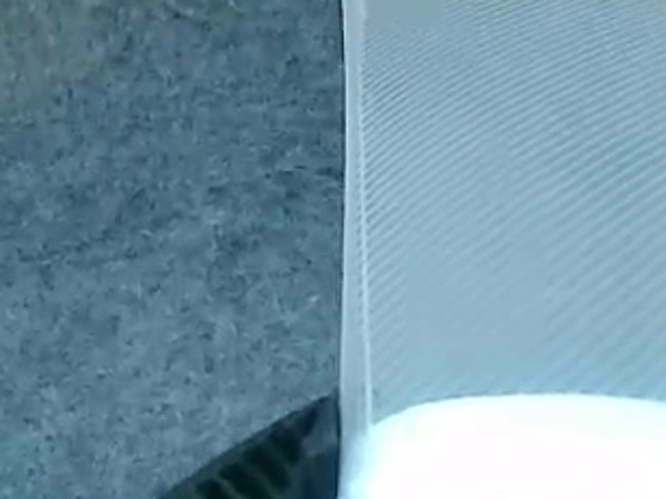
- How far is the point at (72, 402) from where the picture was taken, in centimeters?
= 31.3
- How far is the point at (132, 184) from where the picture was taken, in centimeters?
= 30.6
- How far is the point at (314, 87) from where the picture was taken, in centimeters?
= 28.9
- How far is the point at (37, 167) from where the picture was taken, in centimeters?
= 31.6
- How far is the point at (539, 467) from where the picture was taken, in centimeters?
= 10.1
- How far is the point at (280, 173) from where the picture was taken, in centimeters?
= 29.3
